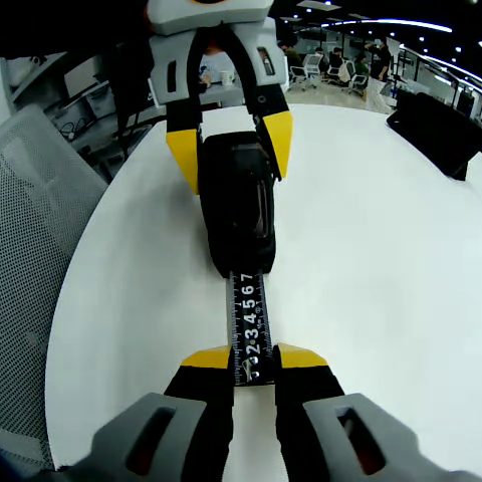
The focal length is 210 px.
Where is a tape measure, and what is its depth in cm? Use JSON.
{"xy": [247, 305], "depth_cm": 13.2}
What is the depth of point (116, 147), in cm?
117.8
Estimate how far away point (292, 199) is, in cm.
20.8
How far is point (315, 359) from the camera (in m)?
0.08
